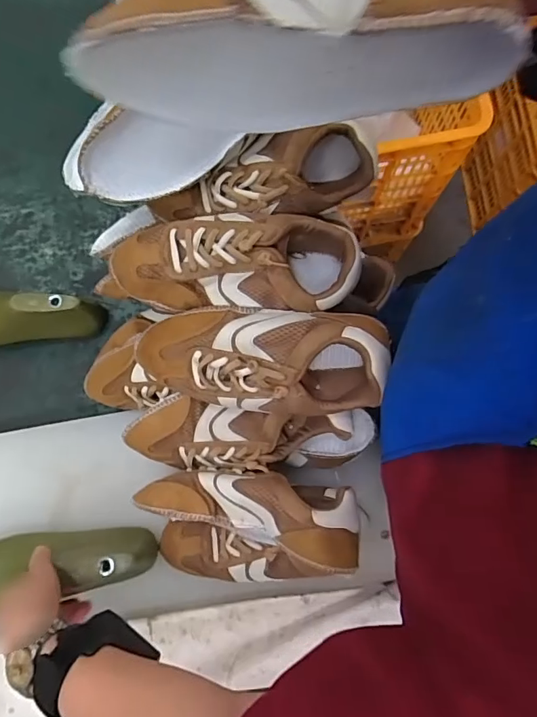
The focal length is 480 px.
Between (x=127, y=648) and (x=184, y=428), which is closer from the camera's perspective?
(x=127, y=648)

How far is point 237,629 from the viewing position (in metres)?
0.522

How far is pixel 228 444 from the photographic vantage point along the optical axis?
468 mm

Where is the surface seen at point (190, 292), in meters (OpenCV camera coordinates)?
(-0.071, -0.059, 0.430)

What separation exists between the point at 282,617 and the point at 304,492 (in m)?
0.142

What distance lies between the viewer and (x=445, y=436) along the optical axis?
261 millimetres

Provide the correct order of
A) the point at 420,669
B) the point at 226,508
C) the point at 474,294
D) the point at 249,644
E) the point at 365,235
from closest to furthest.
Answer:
the point at 420,669 < the point at 474,294 < the point at 226,508 < the point at 249,644 < the point at 365,235

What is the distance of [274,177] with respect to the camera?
0.436 m

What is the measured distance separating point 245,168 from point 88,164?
142 mm

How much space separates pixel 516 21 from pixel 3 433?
0.605 meters

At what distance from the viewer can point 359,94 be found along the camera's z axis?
257mm

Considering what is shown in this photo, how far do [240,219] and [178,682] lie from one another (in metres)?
0.360

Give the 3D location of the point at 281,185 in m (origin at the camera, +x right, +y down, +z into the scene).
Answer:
(0.011, -0.158, 0.434)

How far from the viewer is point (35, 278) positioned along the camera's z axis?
25.86 inches

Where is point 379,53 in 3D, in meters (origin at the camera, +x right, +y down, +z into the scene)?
(0.054, -0.147, 0.230)

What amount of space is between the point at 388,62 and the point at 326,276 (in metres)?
0.238

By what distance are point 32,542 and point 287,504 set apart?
30.8 centimetres

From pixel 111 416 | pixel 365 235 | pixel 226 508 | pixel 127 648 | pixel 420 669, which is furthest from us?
pixel 365 235

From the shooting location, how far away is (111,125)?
1.191 ft

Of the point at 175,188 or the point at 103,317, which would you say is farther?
the point at 103,317

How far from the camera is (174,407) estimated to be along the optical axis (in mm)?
464

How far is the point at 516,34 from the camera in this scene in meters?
0.215
